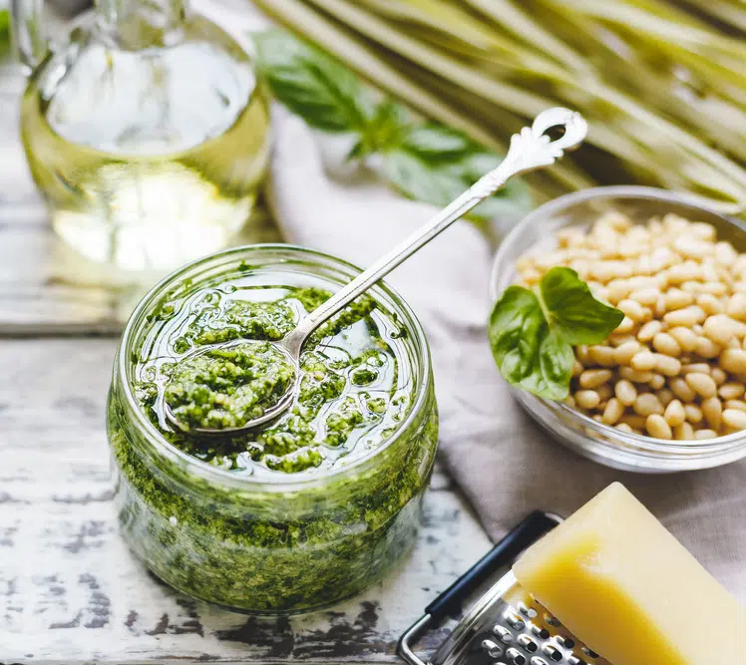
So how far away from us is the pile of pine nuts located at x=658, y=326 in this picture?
40.5 cm
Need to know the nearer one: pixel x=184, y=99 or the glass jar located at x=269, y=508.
The glass jar located at x=269, y=508
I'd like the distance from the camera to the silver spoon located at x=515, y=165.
39.4 cm
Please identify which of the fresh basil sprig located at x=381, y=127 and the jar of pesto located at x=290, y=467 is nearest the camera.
The jar of pesto
